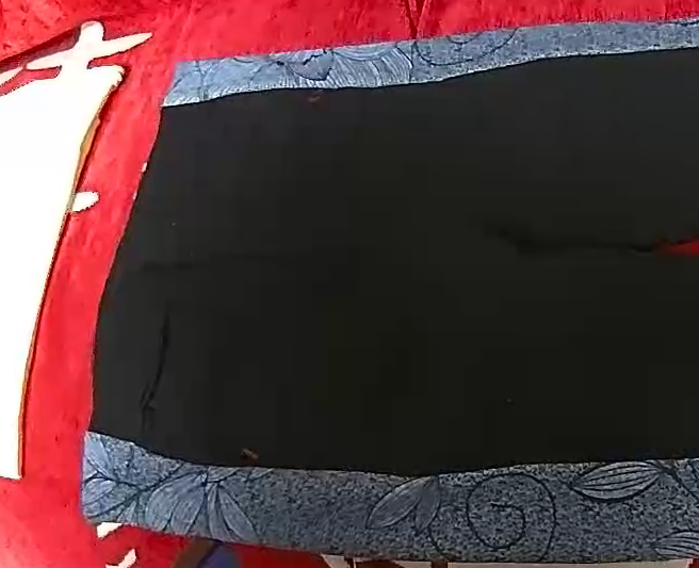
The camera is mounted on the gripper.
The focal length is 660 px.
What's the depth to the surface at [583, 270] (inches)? About 13.5 inches from the camera.
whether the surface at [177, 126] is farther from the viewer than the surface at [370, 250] Yes.
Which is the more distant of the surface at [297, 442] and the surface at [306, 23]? The surface at [306, 23], it's more distant.
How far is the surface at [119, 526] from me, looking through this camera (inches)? It's roughly 16.0 inches from the lens.
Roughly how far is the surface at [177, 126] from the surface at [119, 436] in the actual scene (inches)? Close to 9.0 inches.
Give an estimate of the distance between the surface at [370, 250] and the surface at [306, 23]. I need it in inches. 9.4 inches or so.
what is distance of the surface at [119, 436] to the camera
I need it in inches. 15.5 inches.
